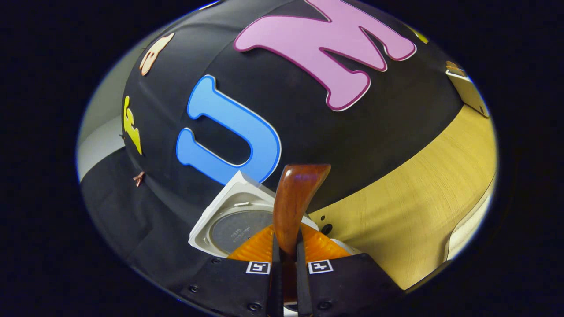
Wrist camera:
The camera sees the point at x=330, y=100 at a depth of 0.23 m.
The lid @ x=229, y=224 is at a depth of 0.21 m.
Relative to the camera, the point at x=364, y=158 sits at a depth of 0.33 m.
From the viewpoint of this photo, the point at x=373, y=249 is 0.25 m away.
